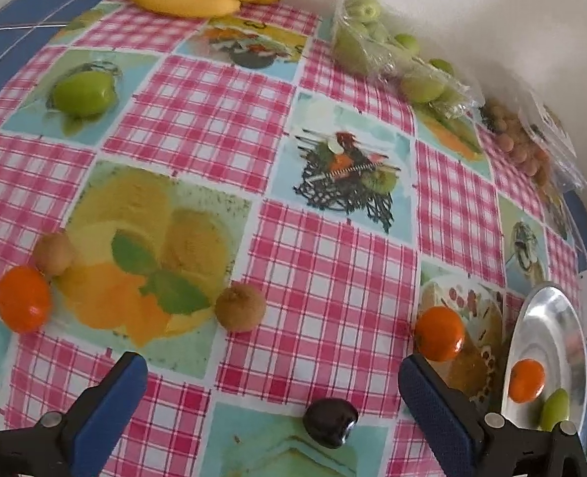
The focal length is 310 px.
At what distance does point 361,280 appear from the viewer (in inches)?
7.84

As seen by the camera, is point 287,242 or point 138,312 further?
point 287,242

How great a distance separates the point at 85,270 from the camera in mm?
148

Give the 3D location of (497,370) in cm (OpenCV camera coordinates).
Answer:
(18.6, 11.2, 21.0)

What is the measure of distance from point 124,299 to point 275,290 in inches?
3.50

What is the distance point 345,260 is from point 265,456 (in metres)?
0.13

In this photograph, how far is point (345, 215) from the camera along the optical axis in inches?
8.47

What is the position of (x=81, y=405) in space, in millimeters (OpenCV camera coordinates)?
(-59, 46, 61)

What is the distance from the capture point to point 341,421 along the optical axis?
13.9 centimetres

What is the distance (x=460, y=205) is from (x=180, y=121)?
0.845ft

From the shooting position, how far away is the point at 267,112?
0.761ft

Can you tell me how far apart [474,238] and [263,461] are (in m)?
0.26

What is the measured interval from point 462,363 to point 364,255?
0.397ft

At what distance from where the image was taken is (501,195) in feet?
0.98

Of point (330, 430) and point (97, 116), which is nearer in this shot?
point (330, 430)

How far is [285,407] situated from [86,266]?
0.469 feet

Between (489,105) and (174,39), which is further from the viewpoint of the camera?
(489,105)

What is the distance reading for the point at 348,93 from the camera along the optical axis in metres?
0.27

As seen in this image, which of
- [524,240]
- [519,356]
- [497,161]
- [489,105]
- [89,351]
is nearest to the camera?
[89,351]

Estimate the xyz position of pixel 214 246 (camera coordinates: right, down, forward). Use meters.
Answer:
(-0.047, 0.005, 0.178)

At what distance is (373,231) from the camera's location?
21.7cm

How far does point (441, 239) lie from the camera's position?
0.24 m

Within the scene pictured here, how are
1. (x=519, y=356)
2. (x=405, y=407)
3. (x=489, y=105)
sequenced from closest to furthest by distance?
(x=405, y=407), (x=519, y=356), (x=489, y=105)
